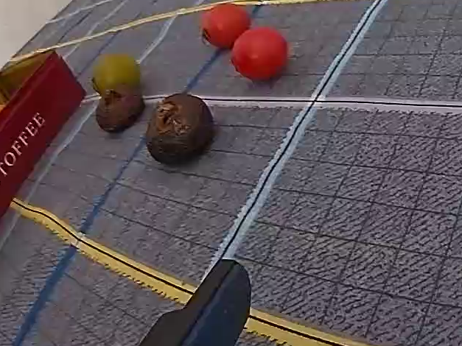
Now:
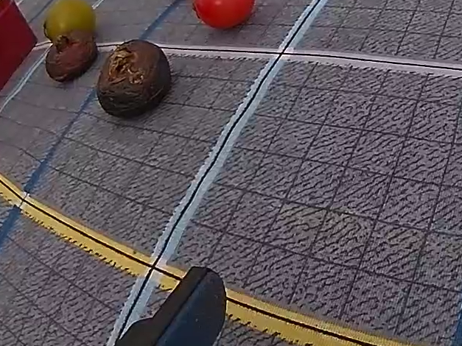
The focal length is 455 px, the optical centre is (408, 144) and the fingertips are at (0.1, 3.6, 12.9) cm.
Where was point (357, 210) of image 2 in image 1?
[382, 241]
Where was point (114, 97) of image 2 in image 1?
[162, 146]
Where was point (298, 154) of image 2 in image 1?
[330, 192]
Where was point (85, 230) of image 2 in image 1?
[138, 265]
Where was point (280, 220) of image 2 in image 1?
[313, 252]
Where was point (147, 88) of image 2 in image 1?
[192, 137]
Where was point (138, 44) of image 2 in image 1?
[181, 97]
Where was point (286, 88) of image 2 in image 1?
[318, 133]
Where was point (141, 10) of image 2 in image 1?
[183, 64]
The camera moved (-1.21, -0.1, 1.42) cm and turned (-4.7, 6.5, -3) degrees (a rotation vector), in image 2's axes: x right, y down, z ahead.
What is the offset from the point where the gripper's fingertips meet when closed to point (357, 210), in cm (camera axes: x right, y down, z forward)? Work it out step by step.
In image 1: (382, 241)
Lens distortion: small
With the camera's turn undone = (382, 241) rotated by (4.7, -6.5, 3) degrees = (326, 201)
Disparity in x = 326 - 357 = -31 px
Pixels from centre = 326 - 408 = -82 px
Depth = (focal length * move right - pixels from centre * move ahead) / disparity = (455 * (-1.21) - (-82) * 1.42) / (-31) = (-550.55 - (-116.44)) / (-31) = -434.11 / (-31) = 14.0 cm
Right of the camera = (x - centre x) * depth / focal length = (357 - 408) * 14.0 / 455 = -1.6 cm
Down from the camera = (y - centre y) * depth / focal length = (210 - 144) * 14.0 / 455 = 2.0 cm
Offset = (right, down, depth) - fingertips = (-1.6, 2.0, 14.0) - (0.1, 3.6, 12.9) = (-1.7, -1.6, 1.1) cm
Would the fingertips close on that exact spot? maybe
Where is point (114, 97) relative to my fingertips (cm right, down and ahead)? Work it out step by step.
In image 1: (162, 146)
Lens distortion: too large to triangulate
Depth ~ 17.2 cm
Right of the camera ~ -13.2 cm
Down from the camera ~ -2.1 cm
Offset = (right, down, depth) - fingertips = (-13.2, -2.1, 17.2) - (0.1, 3.6, 12.9) = (-13.3, -5.7, 4.3) cm
Would the fingertips close on that exact spot? no
